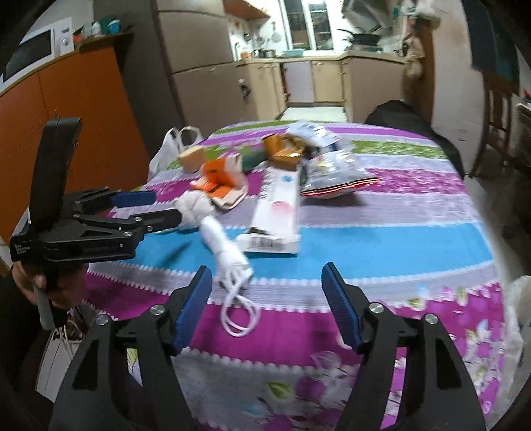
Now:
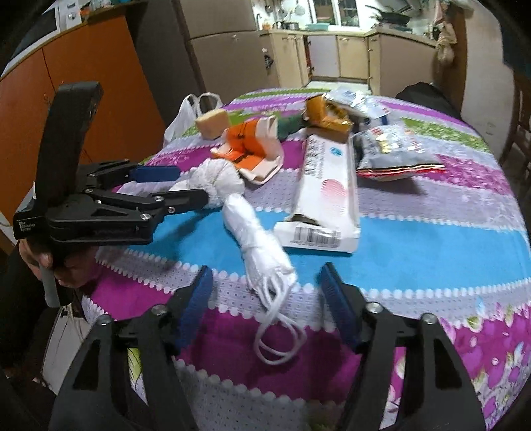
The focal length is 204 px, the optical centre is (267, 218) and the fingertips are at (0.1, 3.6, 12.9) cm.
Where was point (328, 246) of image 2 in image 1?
[275, 249]
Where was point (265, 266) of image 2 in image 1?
[228, 263]
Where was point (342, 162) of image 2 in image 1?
[291, 186]
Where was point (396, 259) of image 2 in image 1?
[334, 256]
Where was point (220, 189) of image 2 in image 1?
[197, 215]
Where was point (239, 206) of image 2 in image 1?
[210, 224]
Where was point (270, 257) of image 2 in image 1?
[232, 257]
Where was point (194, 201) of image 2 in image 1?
[169, 220]
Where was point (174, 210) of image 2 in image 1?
[152, 228]
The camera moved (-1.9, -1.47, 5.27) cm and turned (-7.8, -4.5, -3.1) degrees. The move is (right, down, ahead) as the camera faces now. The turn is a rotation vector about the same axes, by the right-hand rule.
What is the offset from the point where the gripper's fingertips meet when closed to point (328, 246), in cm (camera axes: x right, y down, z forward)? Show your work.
Same point in image 1: (275, 249)
Lens distortion: small
Corrected for the turn = (275, 249) rotated by (7.8, 4.5, 3.1) degrees = (290, 222)
Disparity in x = 290 − 328 = -38 px
Pixels from centre = 290 − 267 = 23 px
Depth = (focal length × move right − pixels from centre × move ahead) / disparity = (204 × (-1.9) − 23 × 5.27) / (-38) = (-387.6 − 121.21) / (-38) = -508.81 / (-38) = 13.4 cm
Right of the camera = (x − centre x) × depth / focal length = (328 − 267) × 13.4 / 204 = 4.0 cm
Down from the camera = (y − centre y) × depth / focal length = (246 − 218) × 13.4 / 204 = 1.8 cm
From the fingertips = (right, down, depth) − fingertips = (4.0, 1.8, 13.4) − (0.1, 3.6, 12.9) = (3.9, -1.8, 0.5) cm
Would the fingertips close on that exact spot? maybe
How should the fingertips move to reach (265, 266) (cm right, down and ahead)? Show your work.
Same point in image 1: (228, 263)
Lens distortion: small
Corrected for the turn = (228, 263) rotated by (7.8, 4.5, 3.1) degrees = (243, 233)
Disparity in y = 233 − 266 = -33 px
Pixels from centre = 233 − 218 = 15 px
Depth = (focal length × move down − pixels from centre × move ahead) / disparity = (204 × (-1.47) − 15 × 5.27) / (-33) = (-299.88 − 79.05) / (-33) = -378.93 / (-33) = 11.5 cm
Right of the camera = (x − centre x) × depth / focal length = (265 − 267) × 11.5 / 204 = -0.1 cm
Down from the camera = (y − centre y) × depth / focal length = (266 − 218) × 11.5 / 204 = 2.7 cm
From the fingertips = (right, down, depth) − fingertips = (-0.1, 2.7, 11.5) − (0.1, 3.6, 12.9) = (-0.2, -0.9, -1.4) cm
Would the fingertips close on that exact spot? maybe
